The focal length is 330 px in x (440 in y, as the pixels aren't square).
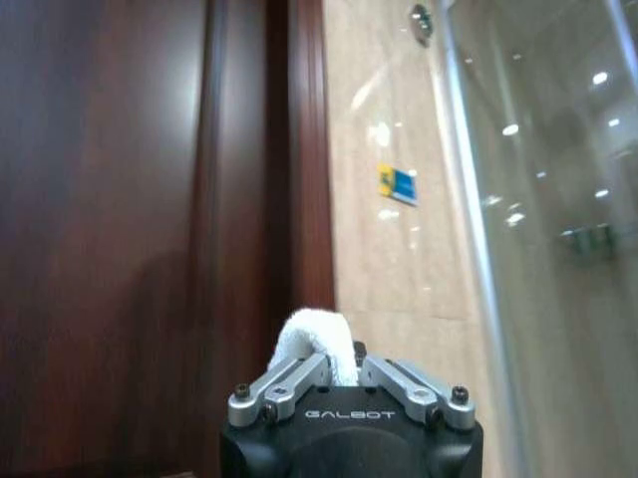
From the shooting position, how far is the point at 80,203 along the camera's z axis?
50.2cm

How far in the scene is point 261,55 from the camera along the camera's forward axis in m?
0.75

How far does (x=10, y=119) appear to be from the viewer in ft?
1.58

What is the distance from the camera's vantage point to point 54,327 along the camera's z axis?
451 millimetres

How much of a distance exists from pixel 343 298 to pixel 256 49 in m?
0.47

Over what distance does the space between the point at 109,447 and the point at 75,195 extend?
11.32 inches

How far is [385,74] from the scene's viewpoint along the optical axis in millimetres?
874

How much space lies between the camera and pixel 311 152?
25.32 inches

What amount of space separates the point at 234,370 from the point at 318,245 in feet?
0.72

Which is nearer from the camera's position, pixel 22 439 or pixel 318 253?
pixel 22 439

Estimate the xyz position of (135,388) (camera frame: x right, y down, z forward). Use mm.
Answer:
(-283, 161, 483)

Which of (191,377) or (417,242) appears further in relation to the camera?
(417,242)

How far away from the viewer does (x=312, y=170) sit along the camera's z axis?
63.4 cm

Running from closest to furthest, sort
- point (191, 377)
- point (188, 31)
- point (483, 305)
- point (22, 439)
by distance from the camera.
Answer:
point (22, 439), point (191, 377), point (188, 31), point (483, 305)

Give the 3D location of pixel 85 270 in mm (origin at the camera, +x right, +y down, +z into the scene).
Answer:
(-361, 29, 486)

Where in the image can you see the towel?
[314,339]

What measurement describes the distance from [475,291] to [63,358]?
86.4 cm

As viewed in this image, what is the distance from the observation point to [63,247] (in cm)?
47.8
